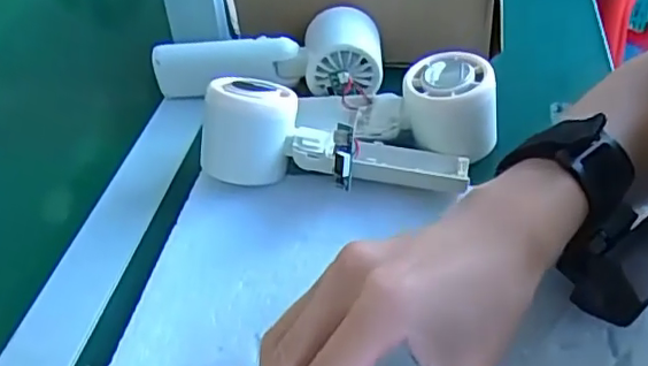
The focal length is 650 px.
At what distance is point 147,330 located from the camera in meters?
0.33

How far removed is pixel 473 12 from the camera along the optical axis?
0.49 metres

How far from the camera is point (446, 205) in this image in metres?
0.38

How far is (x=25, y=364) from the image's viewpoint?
0.33 m

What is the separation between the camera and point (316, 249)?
372 millimetres

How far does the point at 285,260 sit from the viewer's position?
1.200 ft

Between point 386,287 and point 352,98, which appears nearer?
point 386,287

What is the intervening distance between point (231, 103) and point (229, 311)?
4.76 inches

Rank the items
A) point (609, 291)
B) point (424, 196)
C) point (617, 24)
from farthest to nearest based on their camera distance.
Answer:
point (617, 24), point (424, 196), point (609, 291)

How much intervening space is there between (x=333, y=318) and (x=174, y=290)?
13.6cm

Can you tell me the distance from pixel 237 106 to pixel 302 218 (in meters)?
0.08

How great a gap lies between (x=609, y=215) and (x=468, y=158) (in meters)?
0.12

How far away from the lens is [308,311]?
255 millimetres

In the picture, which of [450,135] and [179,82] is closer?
[450,135]

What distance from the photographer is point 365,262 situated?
24.7cm

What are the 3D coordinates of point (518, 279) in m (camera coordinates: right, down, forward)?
(0.079, 0.039, 0.267)

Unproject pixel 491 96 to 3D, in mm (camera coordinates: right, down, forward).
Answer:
(101, -52, 393)

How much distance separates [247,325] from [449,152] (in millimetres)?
170

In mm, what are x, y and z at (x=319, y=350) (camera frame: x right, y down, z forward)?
(-1, 62, 243)

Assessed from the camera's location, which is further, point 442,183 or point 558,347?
point 442,183

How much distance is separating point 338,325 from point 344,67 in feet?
0.85

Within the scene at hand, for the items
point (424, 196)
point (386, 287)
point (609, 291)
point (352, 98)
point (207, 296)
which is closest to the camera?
point (386, 287)

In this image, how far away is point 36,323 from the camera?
354mm
